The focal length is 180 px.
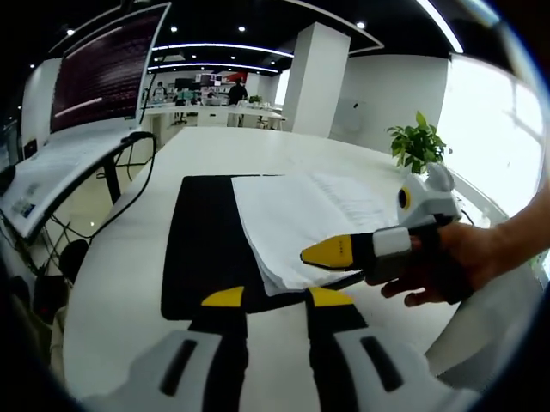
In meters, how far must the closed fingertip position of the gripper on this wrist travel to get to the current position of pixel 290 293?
0.08

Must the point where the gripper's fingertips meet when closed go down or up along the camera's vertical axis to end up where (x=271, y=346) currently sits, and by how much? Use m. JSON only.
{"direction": "down", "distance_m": 0.072}

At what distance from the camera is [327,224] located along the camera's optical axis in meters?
0.30

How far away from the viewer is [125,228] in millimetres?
209

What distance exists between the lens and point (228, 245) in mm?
233

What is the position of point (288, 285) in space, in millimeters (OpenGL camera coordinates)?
(13, -91, -193)

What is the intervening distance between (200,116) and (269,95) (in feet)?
16.67

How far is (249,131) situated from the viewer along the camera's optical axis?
916 mm

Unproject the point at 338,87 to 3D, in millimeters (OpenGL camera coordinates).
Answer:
(1045, 2037, -2481)

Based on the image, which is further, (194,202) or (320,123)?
(320,123)

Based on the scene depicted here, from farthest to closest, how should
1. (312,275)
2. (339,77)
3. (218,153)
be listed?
(339,77)
(218,153)
(312,275)

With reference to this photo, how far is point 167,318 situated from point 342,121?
388.9 cm

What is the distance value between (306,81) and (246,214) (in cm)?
285.0

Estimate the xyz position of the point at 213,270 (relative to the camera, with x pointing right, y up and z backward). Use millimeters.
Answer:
(-74, -76, -194)

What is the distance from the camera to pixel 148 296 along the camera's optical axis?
0.466 feet

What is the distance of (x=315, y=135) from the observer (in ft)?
9.61

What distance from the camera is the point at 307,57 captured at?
2.10 m

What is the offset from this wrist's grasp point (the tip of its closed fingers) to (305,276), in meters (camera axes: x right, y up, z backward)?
(0.031, -0.028, -0.091)

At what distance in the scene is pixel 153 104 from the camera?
377.0cm

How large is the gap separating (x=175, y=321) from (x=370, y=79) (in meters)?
3.92

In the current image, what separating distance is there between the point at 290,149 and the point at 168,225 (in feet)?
1.89

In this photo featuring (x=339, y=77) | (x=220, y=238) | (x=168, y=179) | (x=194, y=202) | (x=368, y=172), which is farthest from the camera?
(x=339, y=77)

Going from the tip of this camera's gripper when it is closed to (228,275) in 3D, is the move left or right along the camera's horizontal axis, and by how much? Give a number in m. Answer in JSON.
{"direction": "left", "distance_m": 0.060}

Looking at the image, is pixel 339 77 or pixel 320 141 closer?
pixel 320 141

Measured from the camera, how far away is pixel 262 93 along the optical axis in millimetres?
5854

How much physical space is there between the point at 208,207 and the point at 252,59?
22.803 feet

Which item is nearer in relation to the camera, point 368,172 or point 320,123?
point 368,172
